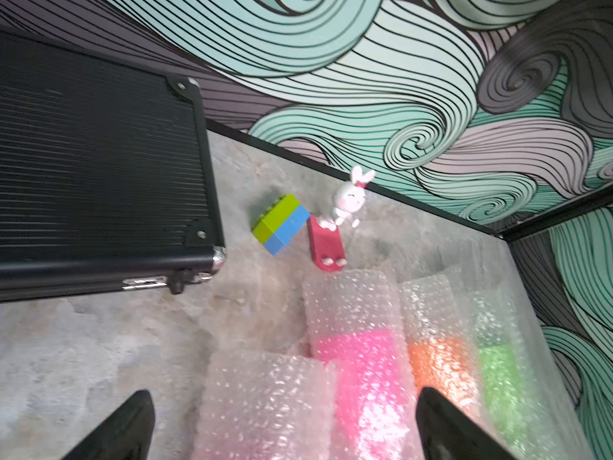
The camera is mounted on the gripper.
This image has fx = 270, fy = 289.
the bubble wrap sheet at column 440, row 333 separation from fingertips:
28.5 centimeters.
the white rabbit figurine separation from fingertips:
27.1 centimeters.
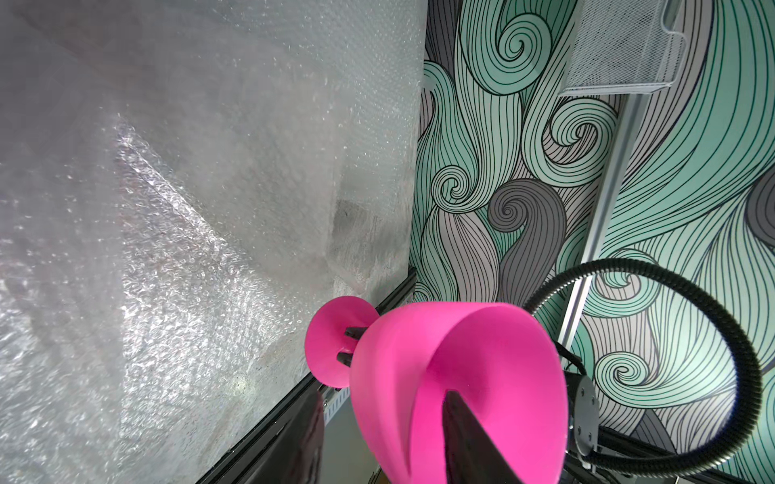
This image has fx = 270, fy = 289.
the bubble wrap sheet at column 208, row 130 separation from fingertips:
23.6 centimeters.
